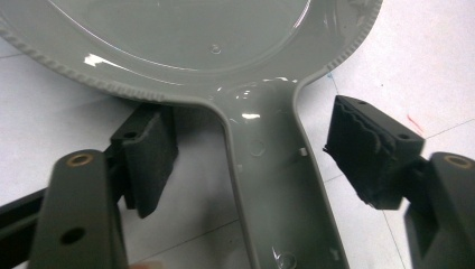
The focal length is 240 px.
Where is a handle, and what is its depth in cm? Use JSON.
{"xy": [287, 222], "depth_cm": 8.3}
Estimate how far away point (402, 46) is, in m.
0.143
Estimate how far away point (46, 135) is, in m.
0.094
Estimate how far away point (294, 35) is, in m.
0.118
